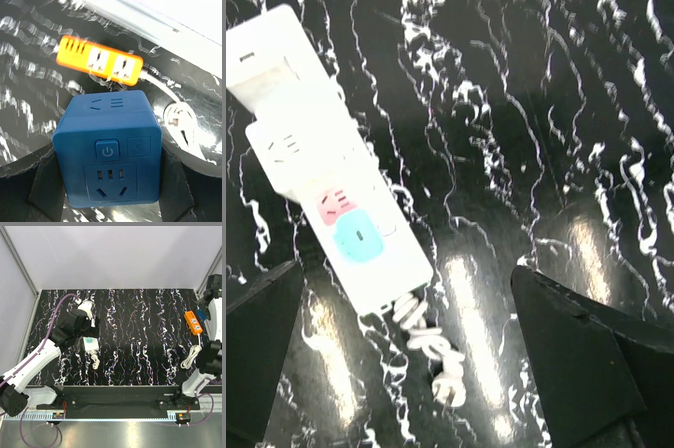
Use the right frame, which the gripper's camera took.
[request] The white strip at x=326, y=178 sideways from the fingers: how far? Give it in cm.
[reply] 7 centimeters left.
